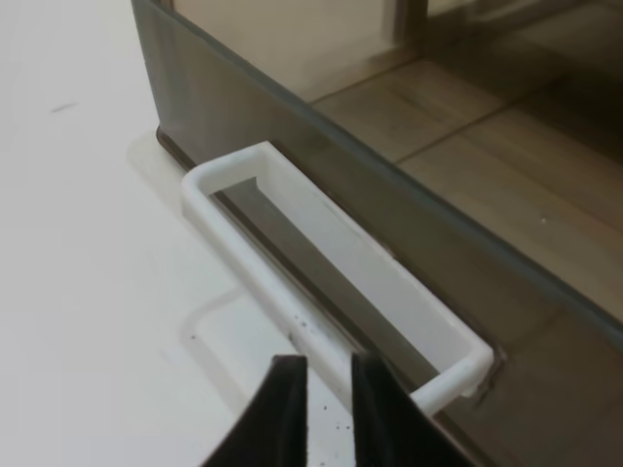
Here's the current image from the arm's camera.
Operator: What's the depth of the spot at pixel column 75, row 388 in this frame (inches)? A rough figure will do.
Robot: Around 9 in.
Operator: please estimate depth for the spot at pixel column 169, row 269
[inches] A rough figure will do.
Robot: Looks like 10 in.
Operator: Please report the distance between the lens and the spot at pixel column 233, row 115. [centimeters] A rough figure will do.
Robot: Around 24 cm.
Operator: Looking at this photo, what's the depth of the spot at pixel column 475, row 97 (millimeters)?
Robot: 351 mm from the camera.
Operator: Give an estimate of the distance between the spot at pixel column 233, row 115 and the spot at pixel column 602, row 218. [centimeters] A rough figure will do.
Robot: Somewhere around 18 cm.
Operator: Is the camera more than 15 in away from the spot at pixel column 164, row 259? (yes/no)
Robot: No.
